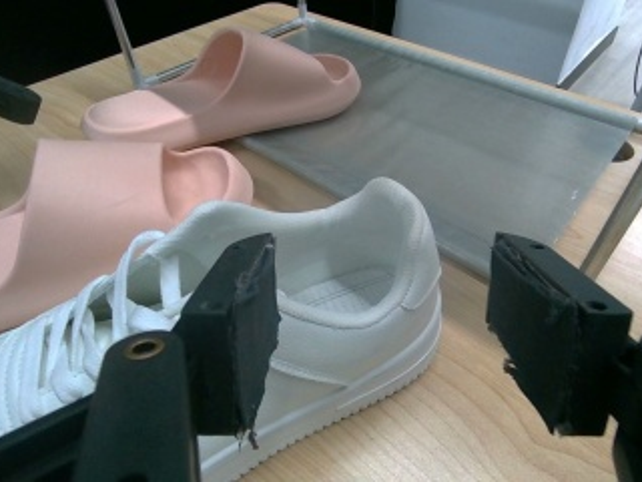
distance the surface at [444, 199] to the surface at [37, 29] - 1089 millimeters
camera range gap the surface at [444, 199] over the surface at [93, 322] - 152 millimeters
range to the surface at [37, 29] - 1011 millimeters
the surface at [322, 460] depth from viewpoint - 216 millimeters
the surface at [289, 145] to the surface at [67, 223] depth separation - 144 millimeters
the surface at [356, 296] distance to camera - 254 millimeters
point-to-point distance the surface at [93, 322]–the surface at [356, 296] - 133 millimeters
